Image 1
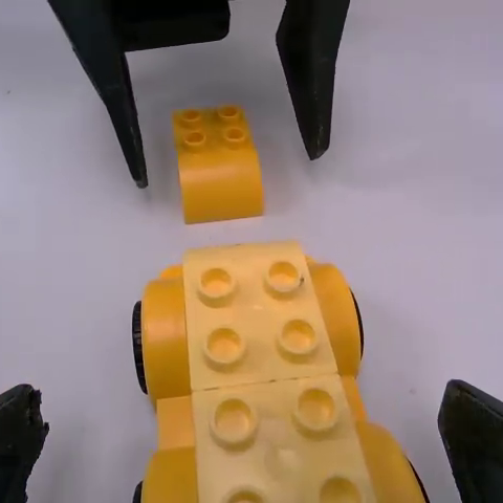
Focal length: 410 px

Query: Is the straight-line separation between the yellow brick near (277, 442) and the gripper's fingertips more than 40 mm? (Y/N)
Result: N
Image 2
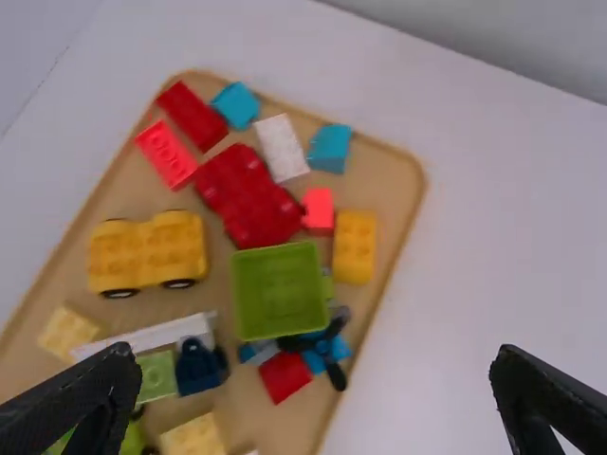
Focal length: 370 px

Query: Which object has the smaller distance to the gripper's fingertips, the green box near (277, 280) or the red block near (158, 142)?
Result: the green box
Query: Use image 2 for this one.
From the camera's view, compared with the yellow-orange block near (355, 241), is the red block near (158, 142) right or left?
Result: left
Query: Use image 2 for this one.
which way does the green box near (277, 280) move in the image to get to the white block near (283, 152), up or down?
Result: up
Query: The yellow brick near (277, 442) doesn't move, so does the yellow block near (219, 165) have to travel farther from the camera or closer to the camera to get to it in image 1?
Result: closer
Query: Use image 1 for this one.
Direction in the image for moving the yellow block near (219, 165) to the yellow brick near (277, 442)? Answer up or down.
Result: down
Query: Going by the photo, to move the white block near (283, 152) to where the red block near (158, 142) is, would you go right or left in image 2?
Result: left
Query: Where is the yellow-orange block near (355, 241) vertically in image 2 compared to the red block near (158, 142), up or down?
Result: down
